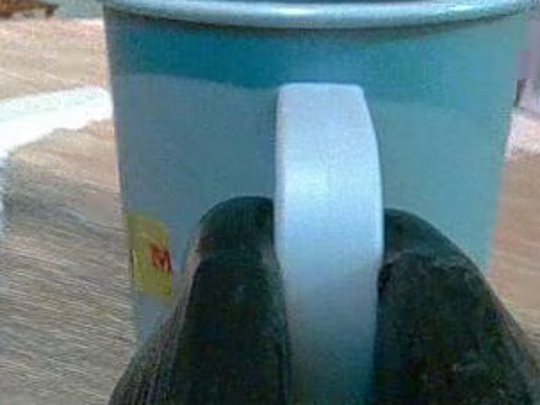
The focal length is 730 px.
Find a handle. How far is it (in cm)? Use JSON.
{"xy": [330, 184], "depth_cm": 8.1}
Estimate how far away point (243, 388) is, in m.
0.061
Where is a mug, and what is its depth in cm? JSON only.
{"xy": [330, 84], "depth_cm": 10.6}
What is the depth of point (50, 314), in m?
0.263
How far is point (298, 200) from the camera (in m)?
0.080
